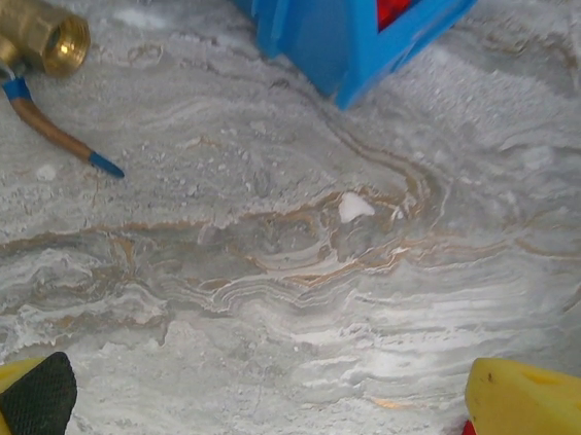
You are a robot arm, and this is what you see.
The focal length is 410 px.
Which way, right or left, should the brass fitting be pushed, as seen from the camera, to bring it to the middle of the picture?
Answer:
right
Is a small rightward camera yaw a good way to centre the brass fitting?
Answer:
no
